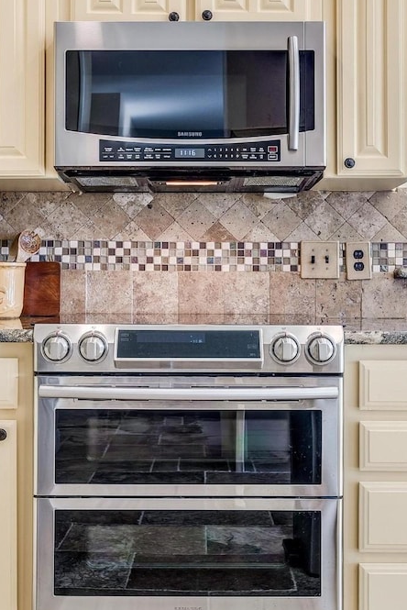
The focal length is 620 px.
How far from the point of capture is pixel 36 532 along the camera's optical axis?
1.64 meters

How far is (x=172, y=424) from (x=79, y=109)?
95 cm

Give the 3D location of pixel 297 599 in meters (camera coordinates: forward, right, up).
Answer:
(1.66, 0.25, -0.77)

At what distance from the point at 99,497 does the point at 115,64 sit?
1.23 metres

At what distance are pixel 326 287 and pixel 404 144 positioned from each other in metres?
0.56

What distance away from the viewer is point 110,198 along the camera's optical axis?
2.21 metres

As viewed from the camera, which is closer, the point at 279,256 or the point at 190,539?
the point at 190,539

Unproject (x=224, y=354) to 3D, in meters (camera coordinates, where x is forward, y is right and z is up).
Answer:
(1.62, 0.05, -0.13)

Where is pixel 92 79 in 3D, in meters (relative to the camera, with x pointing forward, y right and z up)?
(1.80, -0.33, 0.67)

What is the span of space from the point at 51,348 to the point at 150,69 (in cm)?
87

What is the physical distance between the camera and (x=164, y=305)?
7.25 feet

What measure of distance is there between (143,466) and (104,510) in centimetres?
15

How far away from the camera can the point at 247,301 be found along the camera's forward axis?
2.22 metres

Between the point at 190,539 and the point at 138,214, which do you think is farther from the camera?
the point at 138,214

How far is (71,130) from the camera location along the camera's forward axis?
181cm

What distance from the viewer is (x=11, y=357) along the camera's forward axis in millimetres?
1648

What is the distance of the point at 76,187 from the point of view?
2.10 m

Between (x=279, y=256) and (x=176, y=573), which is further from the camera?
(x=279, y=256)

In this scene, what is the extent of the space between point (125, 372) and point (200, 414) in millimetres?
227

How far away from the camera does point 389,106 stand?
1918 mm

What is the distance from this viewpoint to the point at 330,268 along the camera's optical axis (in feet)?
7.32
